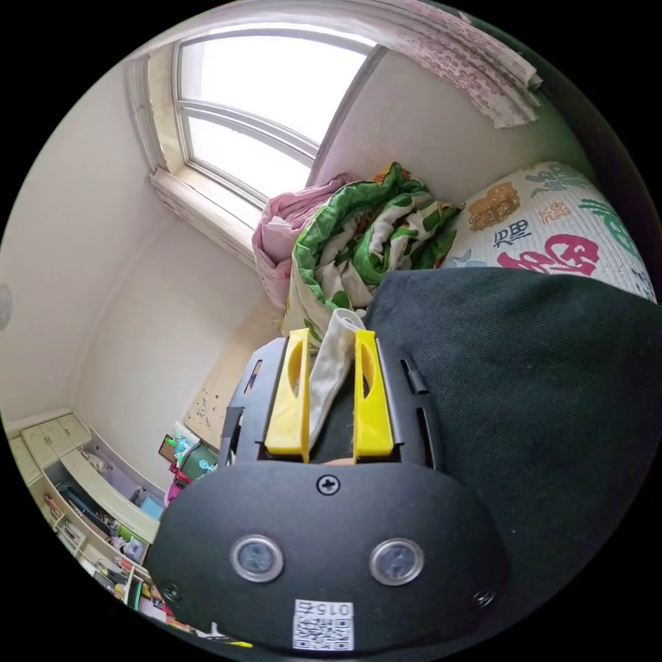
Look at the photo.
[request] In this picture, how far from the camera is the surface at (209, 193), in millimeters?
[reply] 1787 mm
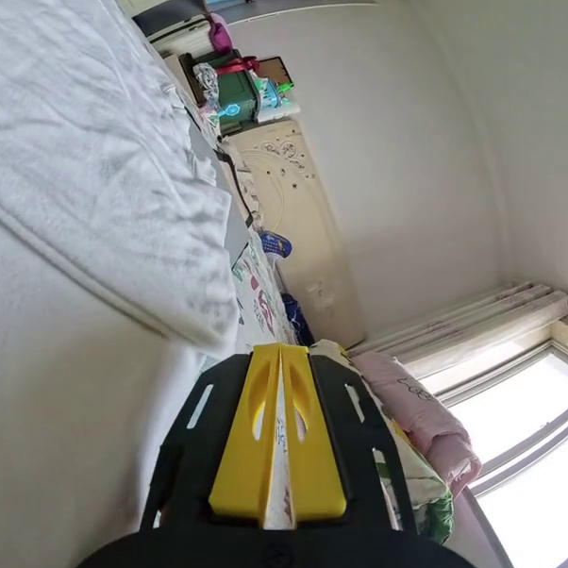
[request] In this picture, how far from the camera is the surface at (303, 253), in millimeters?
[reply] 2825 mm
